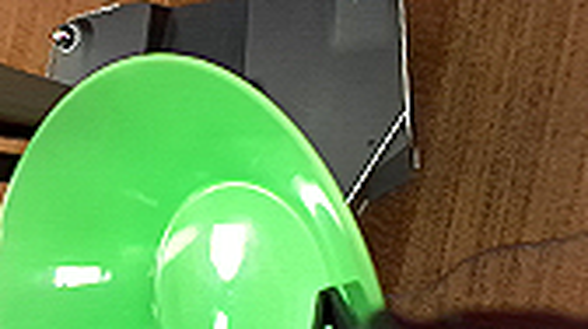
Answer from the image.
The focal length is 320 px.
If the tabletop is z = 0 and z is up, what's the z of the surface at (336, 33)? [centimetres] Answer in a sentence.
Its height is 28.4 centimetres.
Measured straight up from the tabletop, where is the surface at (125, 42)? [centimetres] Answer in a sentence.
It's 25.7 centimetres up.
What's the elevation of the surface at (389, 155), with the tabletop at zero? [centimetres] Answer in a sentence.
It's 30.2 centimetres up.
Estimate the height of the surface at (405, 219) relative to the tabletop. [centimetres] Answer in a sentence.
It's 0.0 centimetres up.
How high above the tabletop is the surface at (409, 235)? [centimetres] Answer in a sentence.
Its height is 0.0 centimetres.
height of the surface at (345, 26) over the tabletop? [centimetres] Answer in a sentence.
Its height is 28.3 centimetres.
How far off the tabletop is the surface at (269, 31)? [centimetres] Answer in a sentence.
It's 28.1 centimetres up.
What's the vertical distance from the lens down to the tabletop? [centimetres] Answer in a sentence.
The camera is at 69.1 centimetres.
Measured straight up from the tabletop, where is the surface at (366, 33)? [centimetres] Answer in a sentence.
It's 28.3 centimetres up.
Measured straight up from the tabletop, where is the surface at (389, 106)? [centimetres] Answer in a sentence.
It's 29.8 centimetres up.
